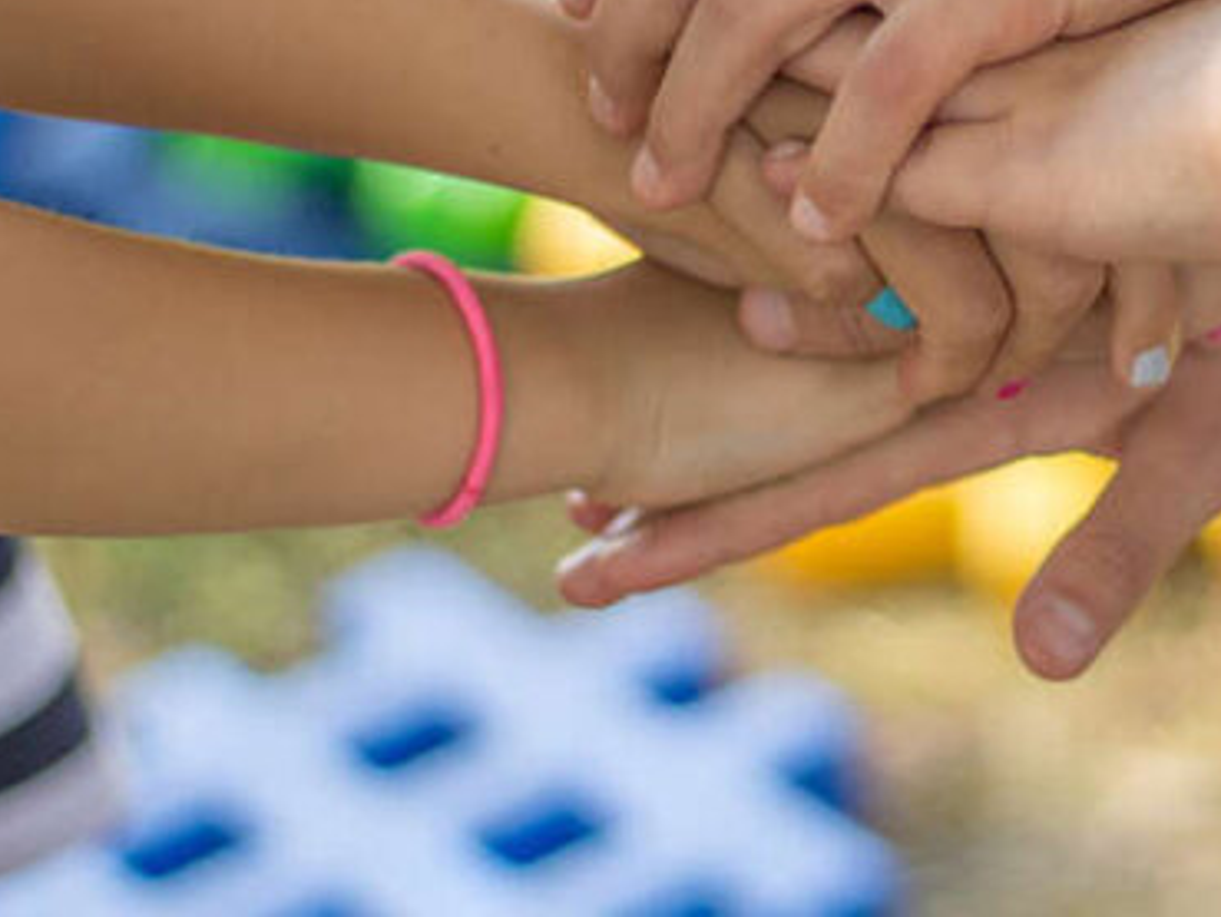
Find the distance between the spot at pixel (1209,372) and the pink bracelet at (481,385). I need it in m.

0.177 metres

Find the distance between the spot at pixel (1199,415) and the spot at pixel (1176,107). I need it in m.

0.129 metres

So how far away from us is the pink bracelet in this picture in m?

0.952 metres

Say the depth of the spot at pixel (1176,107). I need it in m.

0.909 metres

